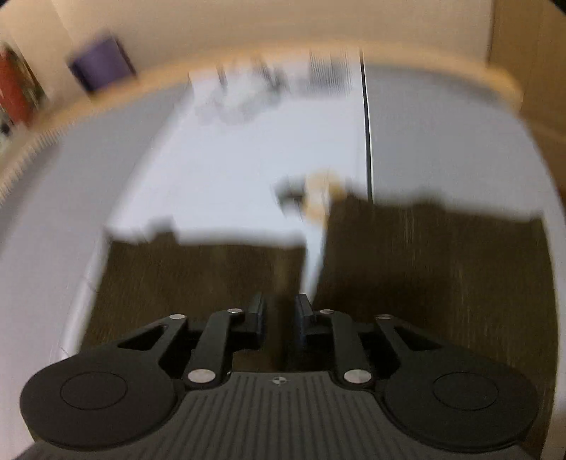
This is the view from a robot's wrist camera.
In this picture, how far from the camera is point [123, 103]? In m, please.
0.510 m
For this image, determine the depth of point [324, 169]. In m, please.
0.247 m
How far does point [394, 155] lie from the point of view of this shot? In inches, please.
9.2 in
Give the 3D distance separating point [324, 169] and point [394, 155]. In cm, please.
7.2 cm
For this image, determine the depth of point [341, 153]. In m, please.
0.253 m
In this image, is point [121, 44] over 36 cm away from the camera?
Yes
